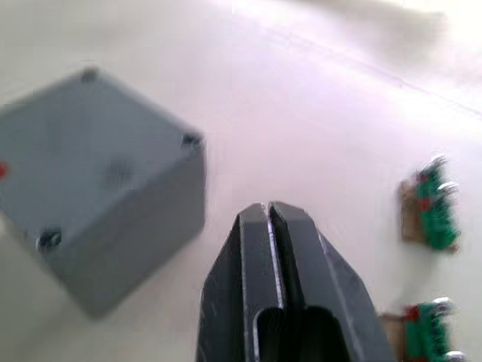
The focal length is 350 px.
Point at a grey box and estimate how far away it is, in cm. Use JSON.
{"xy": [91, 172], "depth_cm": 12.1}
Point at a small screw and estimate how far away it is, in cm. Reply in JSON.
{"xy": [49, 239], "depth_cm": 10.3}
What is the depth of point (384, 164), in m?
0.207
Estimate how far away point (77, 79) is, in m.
0.161
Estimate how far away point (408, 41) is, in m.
0.313
